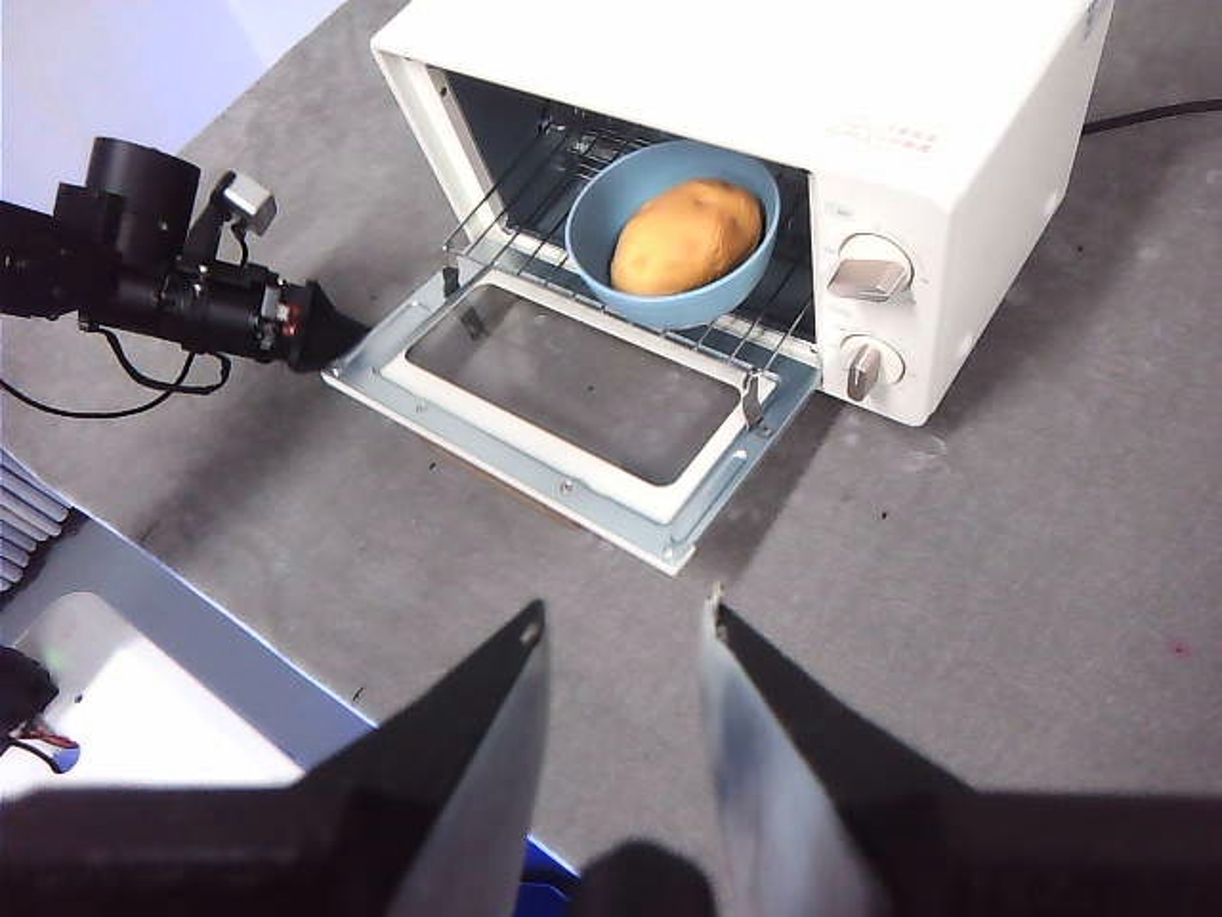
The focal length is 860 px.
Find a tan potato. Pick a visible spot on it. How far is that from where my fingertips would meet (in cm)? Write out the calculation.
Where the fingertips would meet: at (625, 621), depth ≈ 13.4 cm
Tan potato: at (686, 234), depth ≈ 46.3 cm
Ahead = object depth - fingertip depth = 46.3 - 13.4 = 32.9 cm
Right of the fingertips ≈ 3.2 cm
Down from the fingertips ≈ -14.5 cm
Total distance = sqrt(ahead^2 + right^2 + down^2) = sqrt(32.9^2 + 3.2^2 + (-14.5)^2) = 36.1 cm
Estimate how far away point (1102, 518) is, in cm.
48.0
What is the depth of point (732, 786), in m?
0.107
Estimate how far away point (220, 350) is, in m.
0.548
